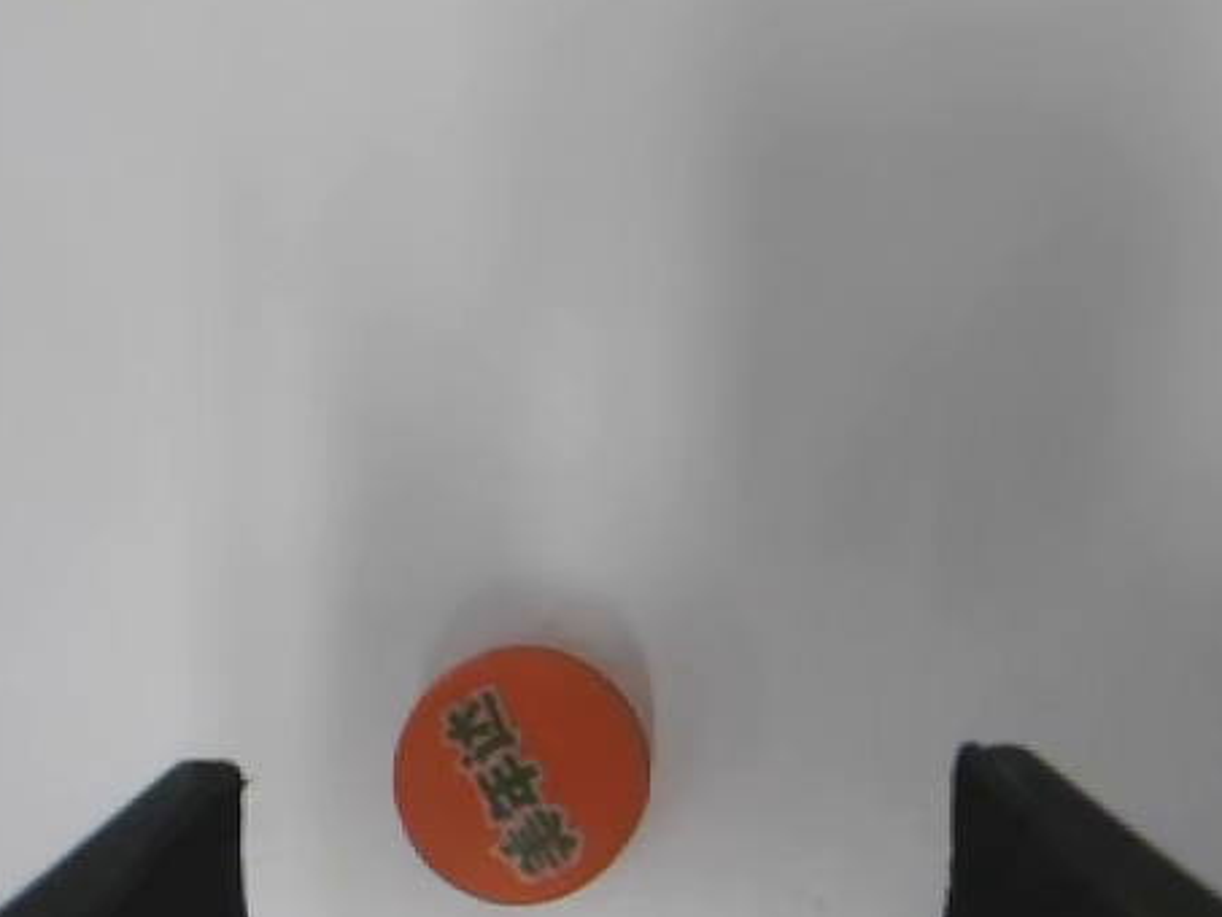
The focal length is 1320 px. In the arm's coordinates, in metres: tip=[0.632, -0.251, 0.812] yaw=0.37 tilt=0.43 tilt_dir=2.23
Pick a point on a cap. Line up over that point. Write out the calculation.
Cap: at (521, 772)
Where the gripper would land: (625, 810)
Error right in the image ≈ -0.012 m
Error up in the image ≈ 0.003 m
Image right, in the arm's axes = (cos(yaw), sin(yaw)) = (cos(0.37), sin(0.37)) = (0.932, 0.362)
Image up, in the arm's axes = (-sin(yaw), cos(yaw)) = (-0.362, 0.932)
Move = error right × image right + error up × image up = -0.012 × (0.932, 0.362) + 0.003 × (-0.362, 0.932) = (-0.012, -0.002) m
Goal = tip + move = (0.632, -0.251) + (-0.012, -0.002) = (0.620, -0.253) m
Distance to move = √((-0.012)² + (-0.002)²) = 0.012 m
Already lined up (within 0.02 m)? 0.012 < 0.02, so yes
